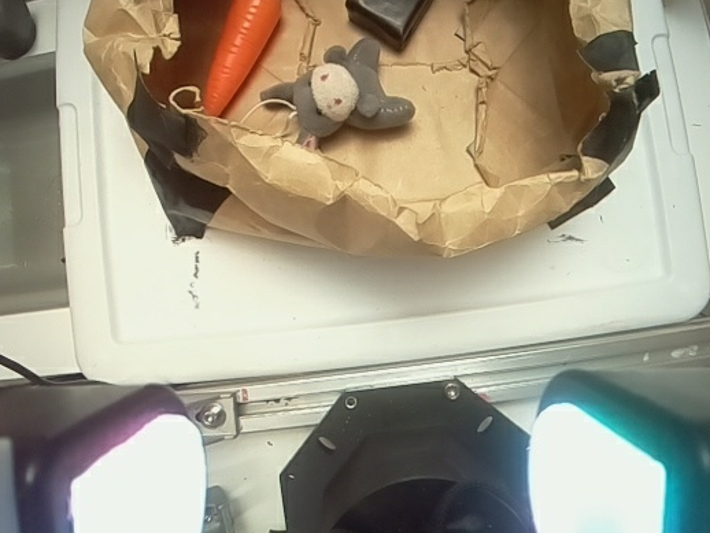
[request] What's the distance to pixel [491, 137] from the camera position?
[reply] Pixel [491, 137] sits about 28.0 centimeters away.
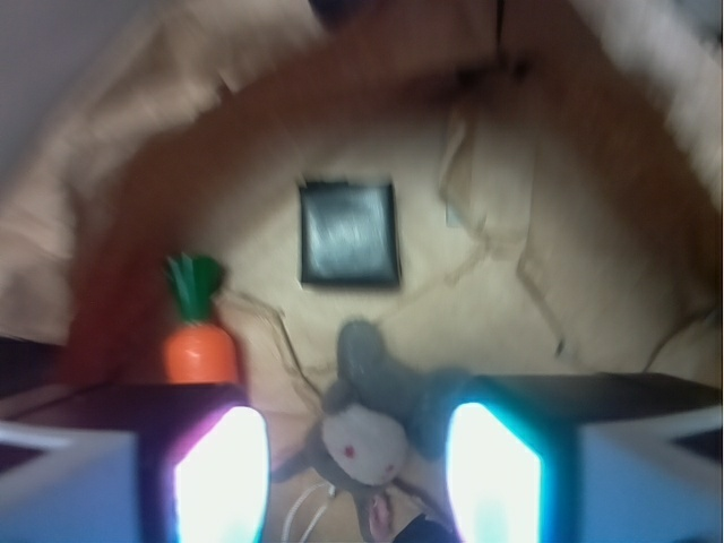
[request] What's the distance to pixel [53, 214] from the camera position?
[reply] Pixel [53, 214] sits about 9.6 centimeters away.
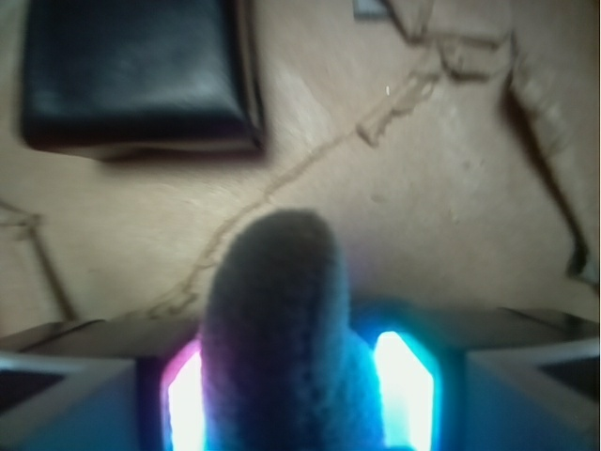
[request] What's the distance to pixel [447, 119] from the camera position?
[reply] Pixel [447, 119] sits about 6.7 centimeters away.
